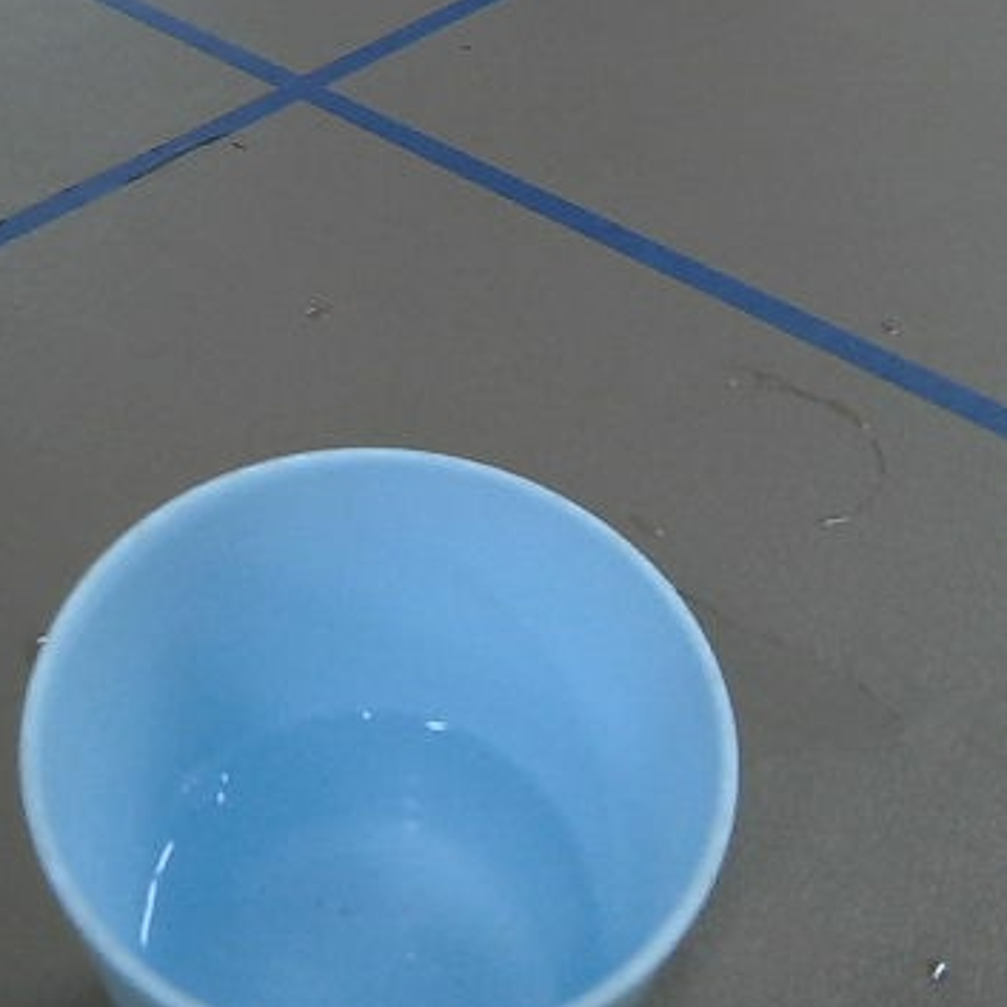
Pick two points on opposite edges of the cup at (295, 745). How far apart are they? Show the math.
Actual span ≈ 7.9 cm
Endpoints: (21, 745), (734, 745)
Span in the image = 734 − 21 = 713 px
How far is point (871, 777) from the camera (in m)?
0.23
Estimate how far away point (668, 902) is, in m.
0.15
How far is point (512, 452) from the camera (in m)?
0.29
